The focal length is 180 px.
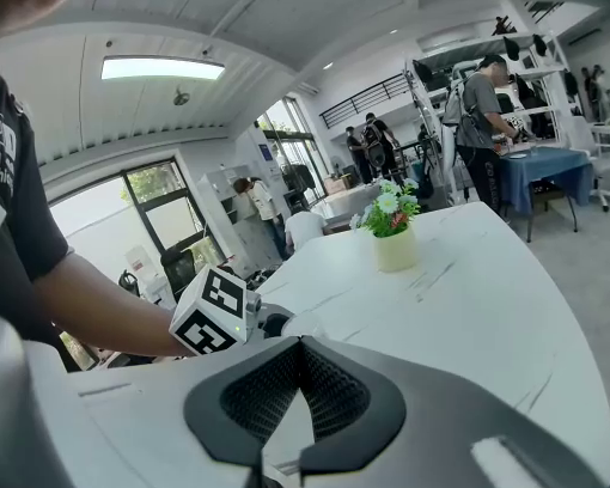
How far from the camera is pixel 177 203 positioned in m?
2.71

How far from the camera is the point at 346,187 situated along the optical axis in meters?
5.68

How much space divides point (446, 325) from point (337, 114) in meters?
7.24

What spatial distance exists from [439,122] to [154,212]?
4026mm

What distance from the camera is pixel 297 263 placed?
652mm

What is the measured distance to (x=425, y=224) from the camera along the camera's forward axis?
488 mm

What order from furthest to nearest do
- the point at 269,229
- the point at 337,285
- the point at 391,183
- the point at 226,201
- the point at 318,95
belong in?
the point at 318,95 → the point at 269,229 → the point at 226,201 → the point at 337,285 → the point at 391,183

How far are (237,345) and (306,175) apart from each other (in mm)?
4915

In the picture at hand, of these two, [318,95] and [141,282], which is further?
[318,95]

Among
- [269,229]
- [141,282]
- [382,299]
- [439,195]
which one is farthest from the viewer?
[269,229]

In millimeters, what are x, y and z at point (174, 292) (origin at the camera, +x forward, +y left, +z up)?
(1824, 1560, -570)

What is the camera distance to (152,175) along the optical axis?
7.755 ft

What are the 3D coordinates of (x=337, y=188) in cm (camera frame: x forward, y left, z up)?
(576.5, -108.4, 184.3)

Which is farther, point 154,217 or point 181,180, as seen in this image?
point 181,180

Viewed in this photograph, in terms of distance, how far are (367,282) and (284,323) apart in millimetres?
205

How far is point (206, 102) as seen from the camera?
216.1cm

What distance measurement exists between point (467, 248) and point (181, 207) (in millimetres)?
3560

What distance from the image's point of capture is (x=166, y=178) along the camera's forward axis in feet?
8.40

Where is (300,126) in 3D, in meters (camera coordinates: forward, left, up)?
(5.394, 0.139, 3.920)

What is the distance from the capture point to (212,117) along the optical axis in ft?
8.76

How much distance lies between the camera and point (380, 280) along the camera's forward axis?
35.9cm

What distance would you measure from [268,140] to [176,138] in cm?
262.5

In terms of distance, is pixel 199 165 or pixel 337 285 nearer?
pixel 337 285
